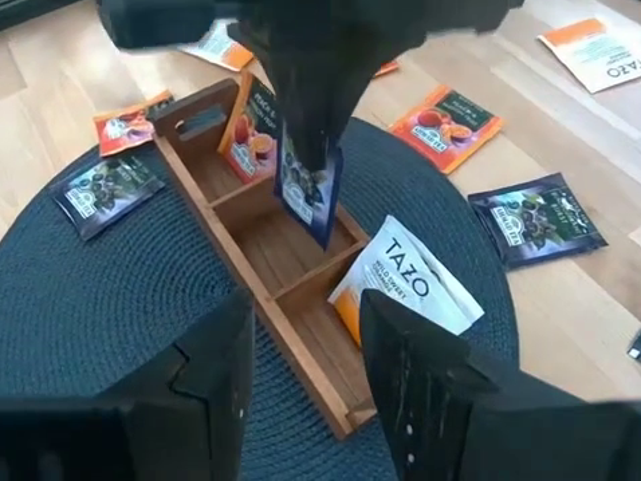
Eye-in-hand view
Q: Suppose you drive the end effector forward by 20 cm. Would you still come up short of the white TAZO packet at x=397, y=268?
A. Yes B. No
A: B
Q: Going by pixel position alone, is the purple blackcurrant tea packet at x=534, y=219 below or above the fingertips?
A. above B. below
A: A
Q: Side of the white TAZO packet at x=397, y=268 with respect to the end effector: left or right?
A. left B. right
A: B
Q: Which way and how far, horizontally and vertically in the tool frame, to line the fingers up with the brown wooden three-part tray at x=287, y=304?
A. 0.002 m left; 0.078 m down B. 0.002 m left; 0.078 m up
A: A
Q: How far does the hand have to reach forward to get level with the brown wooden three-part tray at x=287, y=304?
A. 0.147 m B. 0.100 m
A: A
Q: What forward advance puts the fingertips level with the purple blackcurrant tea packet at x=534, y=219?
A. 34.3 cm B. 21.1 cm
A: B
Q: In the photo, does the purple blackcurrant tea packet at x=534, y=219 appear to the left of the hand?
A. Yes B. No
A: B
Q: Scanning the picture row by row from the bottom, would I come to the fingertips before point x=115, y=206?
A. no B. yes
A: B
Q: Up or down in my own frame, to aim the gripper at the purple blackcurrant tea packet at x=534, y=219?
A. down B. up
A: A
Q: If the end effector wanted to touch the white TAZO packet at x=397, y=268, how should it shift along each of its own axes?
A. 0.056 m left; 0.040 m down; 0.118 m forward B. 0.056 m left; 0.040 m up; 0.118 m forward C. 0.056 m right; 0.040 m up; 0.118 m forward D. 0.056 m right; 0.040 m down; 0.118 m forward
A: D
